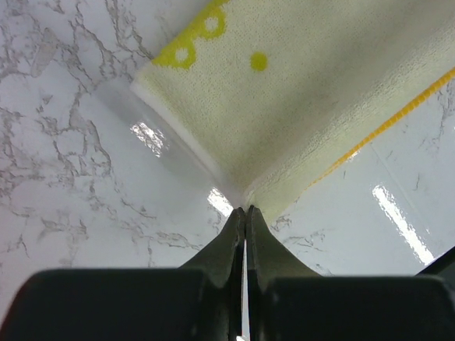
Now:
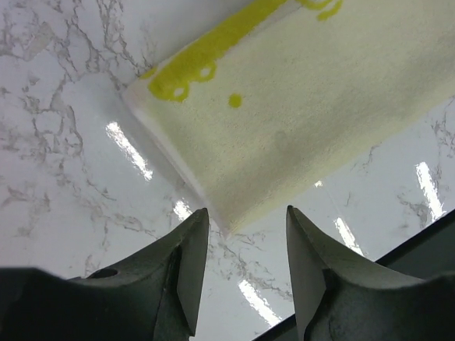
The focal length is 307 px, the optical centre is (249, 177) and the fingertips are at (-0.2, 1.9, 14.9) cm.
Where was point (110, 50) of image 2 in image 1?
[124, 48]
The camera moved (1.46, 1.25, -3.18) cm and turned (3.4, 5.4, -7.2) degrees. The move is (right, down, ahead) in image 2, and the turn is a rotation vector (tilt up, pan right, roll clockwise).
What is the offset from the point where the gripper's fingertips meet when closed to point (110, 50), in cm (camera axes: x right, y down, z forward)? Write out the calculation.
Match in image 1: (124, 48)
Lens distortion: small
With the camera's turn undone = (124, 48) rotated by (-3.4, -5.4, 7.2) degrees = (109, 48)
Shift in y = 48 - 50 = -2 px, too small to triangulate
Depth ≈ 19.4 cm
Right of the camera ≈ -8.9 cm
Down from the camera ≈ -8.2 cm
From the fingertips = (right, down, depth) - fingertips = (-8.9, -8.2, 19.4) - (-0.2, 1.9, 14.9) = (-8.7, -10.1, 4.5) cm
Is that point where the fingertips would close? no
